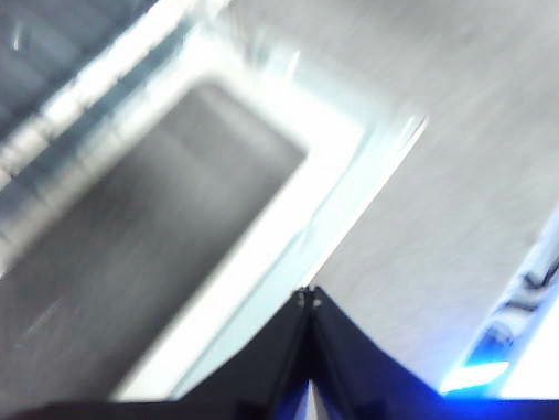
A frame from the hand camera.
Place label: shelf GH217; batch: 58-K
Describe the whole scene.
A blurry, tilted view shows a pale frame around a dark grey panel on the left, with a plain grey surface to the right. A dark gripper reaches in from the bottom edge, and a bright blue glow fills the lower right corner.
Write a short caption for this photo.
Blurry wrist-camera view of a pale-framed dark panel
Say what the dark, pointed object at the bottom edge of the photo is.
It appears to be part of the gripper that the camera is mounted on.
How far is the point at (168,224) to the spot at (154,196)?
2.1 centimeters
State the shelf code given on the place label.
The shelf code is GH217.
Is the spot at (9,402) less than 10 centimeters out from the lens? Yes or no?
no
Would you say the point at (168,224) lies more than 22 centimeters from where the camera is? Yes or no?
yes
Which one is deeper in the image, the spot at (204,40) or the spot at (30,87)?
the spot at (204,40)
